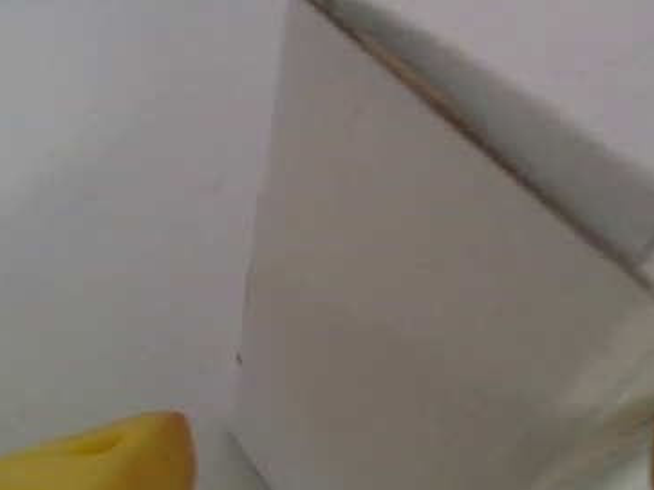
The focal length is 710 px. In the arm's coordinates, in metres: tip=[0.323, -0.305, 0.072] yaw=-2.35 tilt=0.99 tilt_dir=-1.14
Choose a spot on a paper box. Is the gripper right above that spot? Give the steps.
Paper box: at (528, 158)
Where the gripper would land: (285, 469)
Gap right in the image ≈ -0.018 m (as if seen from straight overhead; perspective puts the point's pixel right of the landing spot)
Gap up in the image ≈ 0.016 m
Image right, in the arm's axes = (cos(yaw), sin(yaw)) = (cos(-2.35), sin(-2.35)) = (-0.703, -0.711)
Image up, in the arm's axes = (-sin(yaw), cos(yaw)) = (0.711, -0.703)
Move = gap right * image right + gap up * image up = -0.018 * (-0.703, -0.711) + 0.016 * (0.711, -0.703) = (0.024, 0.002) m
Target = tip + move = (0.323, -0.305) + (0.024, 0.002) = (0.347, -0.303) m
Distance to move = sqrt(0.024^2 + 0.002^2) = 0.024 m
Lined up (within 0.02 m)? 0.024 >= 0.02, so no
